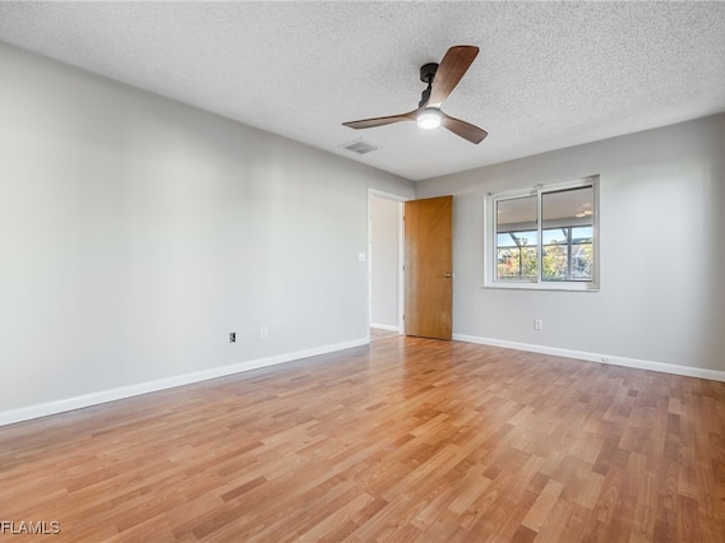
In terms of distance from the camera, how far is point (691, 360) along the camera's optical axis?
3.19 meters

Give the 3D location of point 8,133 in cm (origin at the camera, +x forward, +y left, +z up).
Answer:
(240, 233, 92)

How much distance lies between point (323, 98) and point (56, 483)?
302 centimetres

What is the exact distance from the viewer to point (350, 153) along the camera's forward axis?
438cm

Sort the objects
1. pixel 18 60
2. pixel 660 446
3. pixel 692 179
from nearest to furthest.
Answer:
1. pixel 660 446
2. pixel 18 60
3. pixel 692 179

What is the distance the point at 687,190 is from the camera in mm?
3207

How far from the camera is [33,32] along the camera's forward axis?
227 cm

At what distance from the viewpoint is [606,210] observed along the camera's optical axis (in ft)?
12.2

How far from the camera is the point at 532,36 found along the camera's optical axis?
209 centimetres

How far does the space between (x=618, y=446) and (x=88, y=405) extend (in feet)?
11.8

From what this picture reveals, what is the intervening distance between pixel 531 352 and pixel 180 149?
14.5ft

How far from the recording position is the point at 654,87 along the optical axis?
260 centimetres

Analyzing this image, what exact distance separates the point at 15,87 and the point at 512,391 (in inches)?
168

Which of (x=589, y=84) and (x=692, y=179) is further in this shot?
(x=692, y=179)

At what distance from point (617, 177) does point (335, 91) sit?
317cm

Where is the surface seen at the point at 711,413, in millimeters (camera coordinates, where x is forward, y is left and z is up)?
(2326, -2510, -1021)

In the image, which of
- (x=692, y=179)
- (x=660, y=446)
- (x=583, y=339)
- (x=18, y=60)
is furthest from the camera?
(x=583, y=339)

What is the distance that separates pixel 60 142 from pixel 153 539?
2688 millimetres

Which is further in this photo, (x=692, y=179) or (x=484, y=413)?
(x=692, y=179)

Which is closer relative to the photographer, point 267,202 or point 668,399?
point 668,399

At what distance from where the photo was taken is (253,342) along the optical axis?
144 inches

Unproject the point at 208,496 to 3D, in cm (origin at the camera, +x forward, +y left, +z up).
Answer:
(159, 69, -102)

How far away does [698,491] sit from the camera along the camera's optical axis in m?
1.50
